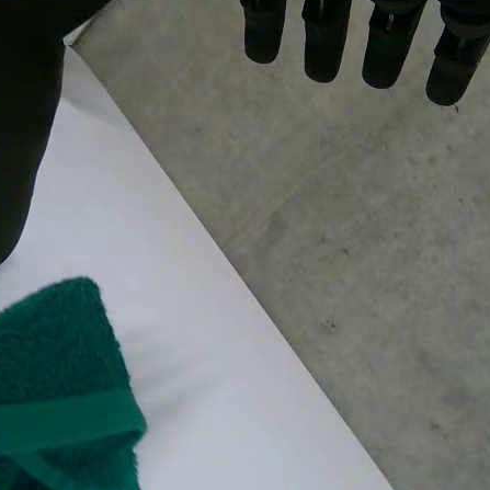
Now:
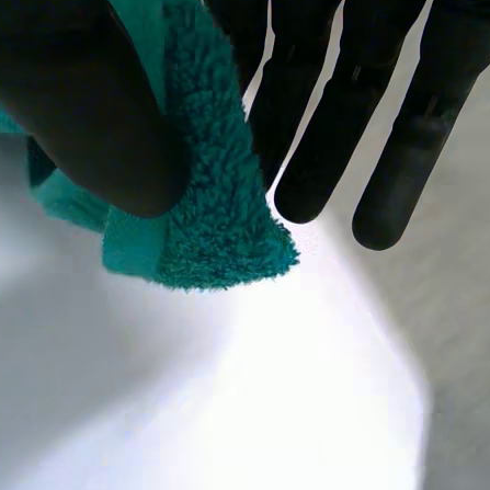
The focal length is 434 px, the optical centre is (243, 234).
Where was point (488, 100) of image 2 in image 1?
out of view
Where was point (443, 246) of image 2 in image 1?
[489, 448]
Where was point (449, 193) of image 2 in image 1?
[486, 397]
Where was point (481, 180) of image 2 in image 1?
out of view
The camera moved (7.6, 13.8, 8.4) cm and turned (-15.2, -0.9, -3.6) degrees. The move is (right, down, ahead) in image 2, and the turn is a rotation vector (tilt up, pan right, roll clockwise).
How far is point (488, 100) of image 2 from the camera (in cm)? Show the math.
In image 1: out of view, so can't triangulate
Depth by eye ~ 51.6 cm
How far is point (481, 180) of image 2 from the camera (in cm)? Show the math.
In image 1: out of view, so can't triangulate
Depth by eye ~ 53.4 cm
